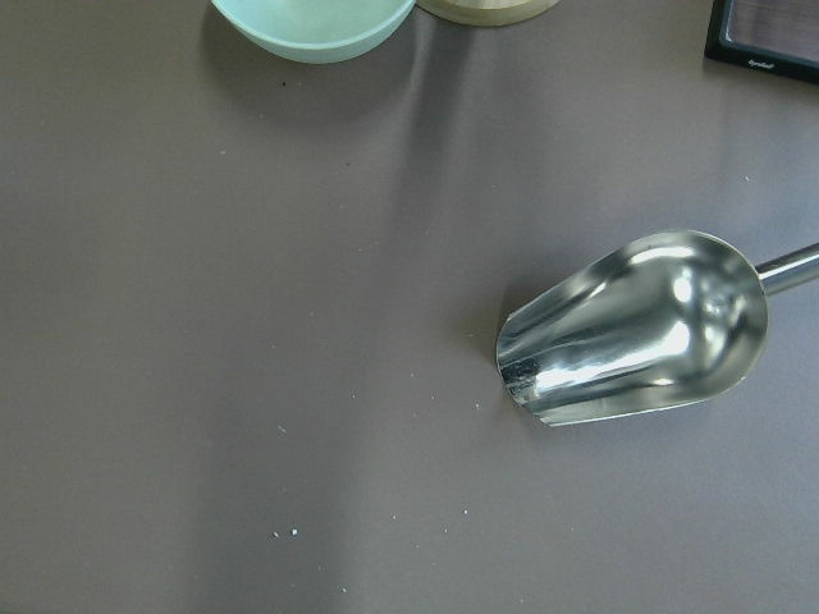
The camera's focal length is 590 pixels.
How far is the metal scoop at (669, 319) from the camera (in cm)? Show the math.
True span ≈ 15.0 cm
Edges: (495, 357), (765, 299)
Span in pixels = √((765 − 495)² + (357 − 299)²) = 276 px
Depth = focal length × true span / span in pixels = 590 × 15.0 / 276 = 32.1 cm
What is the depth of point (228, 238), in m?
0.364
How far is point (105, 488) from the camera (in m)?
0.349
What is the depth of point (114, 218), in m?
0.363
